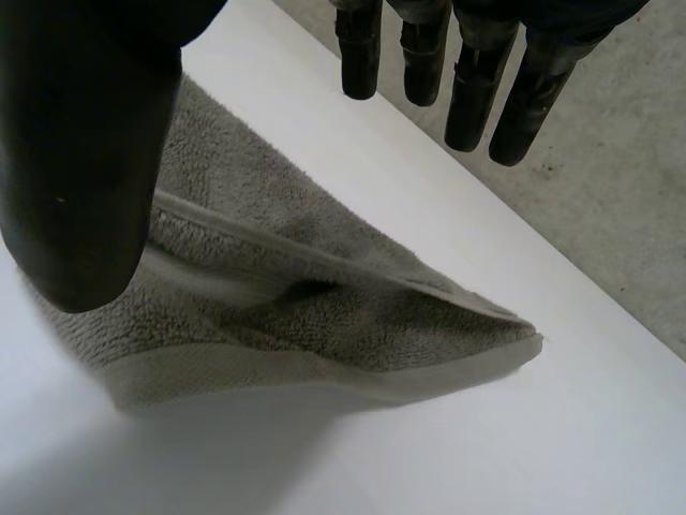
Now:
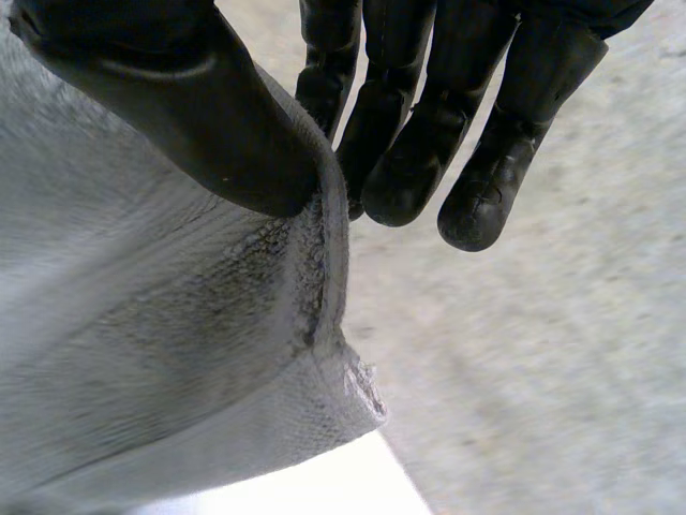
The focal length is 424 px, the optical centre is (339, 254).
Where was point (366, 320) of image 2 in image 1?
[547, 159]
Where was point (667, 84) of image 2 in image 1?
out of view
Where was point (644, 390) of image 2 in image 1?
out of view
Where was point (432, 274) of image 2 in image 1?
[623, 88]
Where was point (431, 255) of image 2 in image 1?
[619, 68]
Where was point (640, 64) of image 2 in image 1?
out of view
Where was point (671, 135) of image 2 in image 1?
out of view
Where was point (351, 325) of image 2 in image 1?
[530, 170]
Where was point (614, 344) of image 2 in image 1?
out of view
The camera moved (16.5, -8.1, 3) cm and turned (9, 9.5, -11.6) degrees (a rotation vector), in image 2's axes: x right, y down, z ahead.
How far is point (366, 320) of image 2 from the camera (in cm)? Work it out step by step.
In image 1: (547, 159)
Lens distortion: small
Without the rotation = (547, 159) rotated by (-9, -9.5, 11.6) degrees = (471, 264)
Parallax in x = 471 - 366 = 105 px
Pixels from centre = 471 - 339 = 132 px
Depth = (focal length × move right - pixels from centre × move ahead) / parallax = (424 × 16.5 - 132 × 3) / 105 = (6996 - 396) / 105 = 6600 / 105 = 62.9 cm
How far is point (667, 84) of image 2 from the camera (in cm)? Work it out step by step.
In image 1: out of view, so can't triangulate
Depth ≈ 46.3 cm
